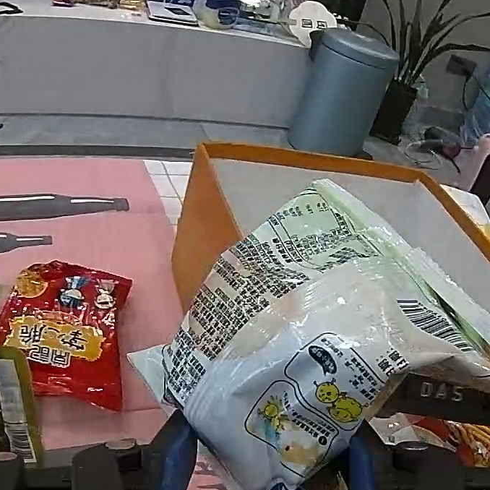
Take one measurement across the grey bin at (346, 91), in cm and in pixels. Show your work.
True span ≈ 23.6 cm
Opposite edges: (304, 84), (380, 104)
Apparent span = sqrt((380 - 304)^2 + (104 - 84)^2) = 79 px
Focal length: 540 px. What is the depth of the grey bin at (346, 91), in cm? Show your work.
Depth = focal length * true span / apparent span = 540 * 23.6 / 79 = 161.3 cm
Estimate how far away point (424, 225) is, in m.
0.461
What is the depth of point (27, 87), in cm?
130.4
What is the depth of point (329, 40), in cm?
143.4
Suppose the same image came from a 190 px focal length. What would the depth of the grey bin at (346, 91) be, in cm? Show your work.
Depth = focal length * true span / apparent span = 190 * 23.6 / 79 = 56.8 cm
